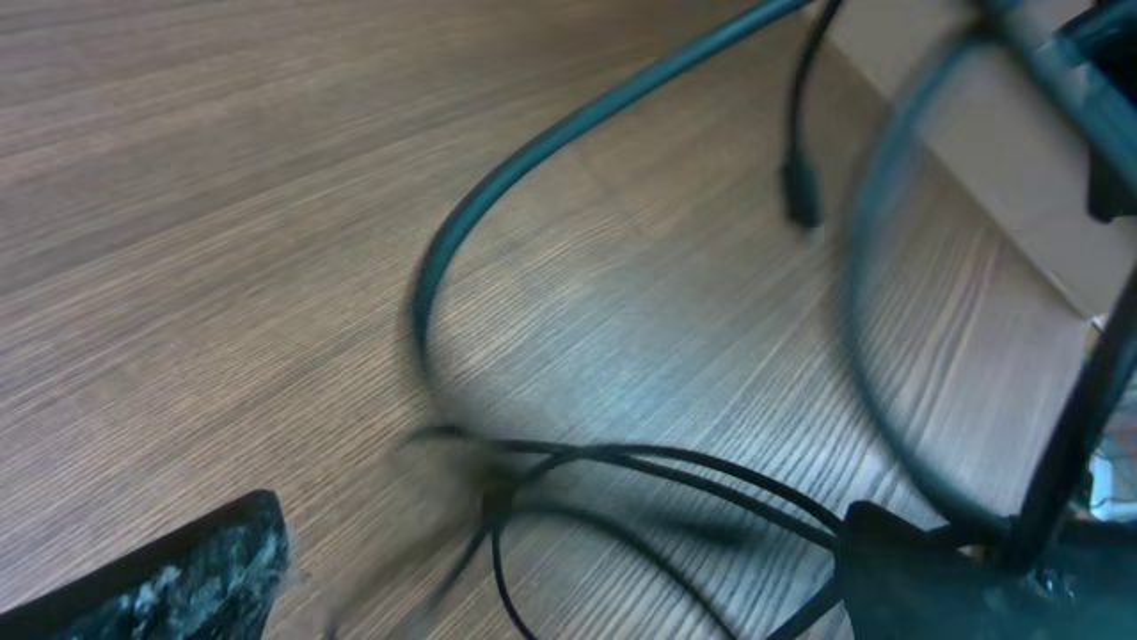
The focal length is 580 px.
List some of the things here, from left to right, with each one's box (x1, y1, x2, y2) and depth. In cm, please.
- black cable: [410, 526, 492, 629], 26.8 cm
- black cable: [501, 501, 737, 638], 31.1 cm
- black cable: [782, 0, 842, 229], 54.1 cm
- black cable: [839, 27, 1007, 539], 63.1 cm

